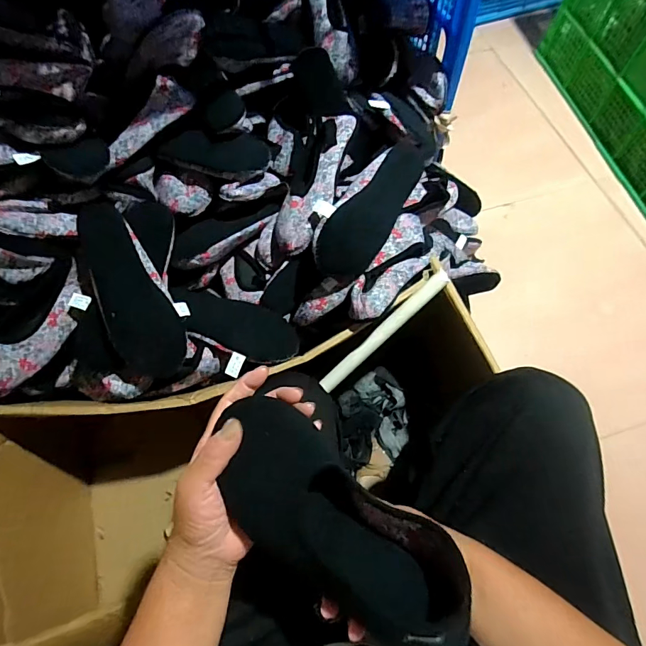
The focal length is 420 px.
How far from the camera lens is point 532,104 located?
4.418ft

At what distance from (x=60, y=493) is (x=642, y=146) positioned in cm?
158.4

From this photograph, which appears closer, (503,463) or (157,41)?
(503,463)

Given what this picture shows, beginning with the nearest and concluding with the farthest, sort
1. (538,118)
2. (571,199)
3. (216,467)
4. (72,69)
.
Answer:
(216,467) < (72,69) < (571,199) < (538,118)

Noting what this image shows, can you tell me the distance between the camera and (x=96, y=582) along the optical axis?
723 millimetres

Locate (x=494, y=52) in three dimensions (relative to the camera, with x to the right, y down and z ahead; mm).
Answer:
(574, -908, 1404)

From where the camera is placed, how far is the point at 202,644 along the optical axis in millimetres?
311

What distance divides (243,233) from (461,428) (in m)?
0.455

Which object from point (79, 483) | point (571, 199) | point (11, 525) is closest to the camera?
point (11, 525)

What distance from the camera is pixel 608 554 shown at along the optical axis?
424mm

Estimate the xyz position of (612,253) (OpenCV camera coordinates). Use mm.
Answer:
(731, -175, 1058)

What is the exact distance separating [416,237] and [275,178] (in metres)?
0.261

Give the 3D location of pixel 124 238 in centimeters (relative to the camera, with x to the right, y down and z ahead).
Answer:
(-27.9, -11.8, 59.0)

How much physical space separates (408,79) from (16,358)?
0.840 metres

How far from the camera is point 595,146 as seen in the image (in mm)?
1232

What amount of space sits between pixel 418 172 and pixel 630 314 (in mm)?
715

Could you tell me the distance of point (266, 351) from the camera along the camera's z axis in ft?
2.671

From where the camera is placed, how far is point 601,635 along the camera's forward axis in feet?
1.111

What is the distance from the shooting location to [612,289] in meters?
1.039

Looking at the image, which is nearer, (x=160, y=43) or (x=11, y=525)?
(x=11, y=525)

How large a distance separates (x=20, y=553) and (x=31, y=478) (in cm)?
10.7

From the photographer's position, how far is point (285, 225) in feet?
2.191

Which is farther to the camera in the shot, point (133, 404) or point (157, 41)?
point (157, 41)
